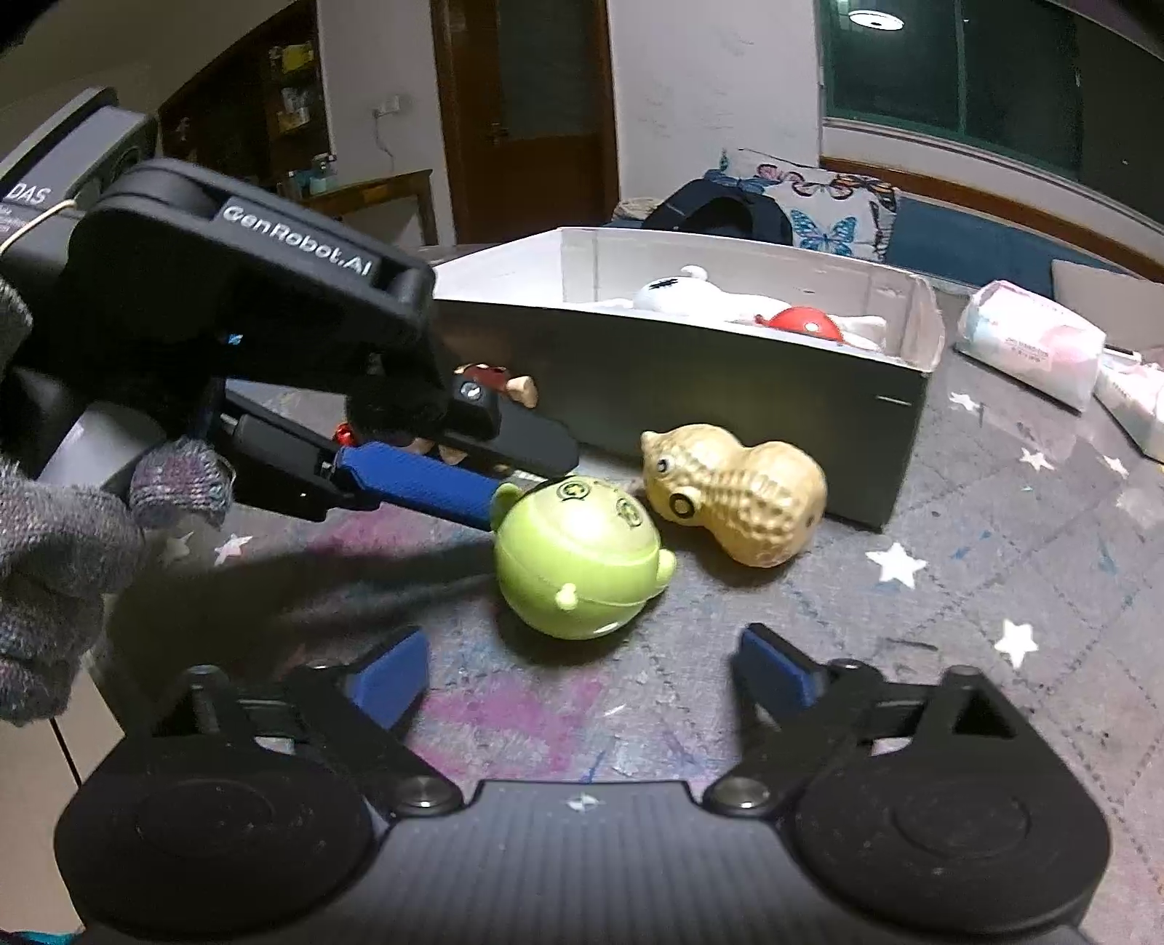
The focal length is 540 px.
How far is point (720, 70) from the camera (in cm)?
146.0
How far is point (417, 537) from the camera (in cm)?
21.5
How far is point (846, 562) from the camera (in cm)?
18.8
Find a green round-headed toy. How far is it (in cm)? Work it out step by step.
Position in the image: (583, 559)
Endpoints: (496, 567), (661, 547)
Size in pixels = √((661 − 496)² + (567 − 547)²) = 166 px
Actual size ≈ 4.7 cm
Depth = focal length × actual size ÷ size in pixels = 540 × 4.7 ÷ 166 = 15.3 cm
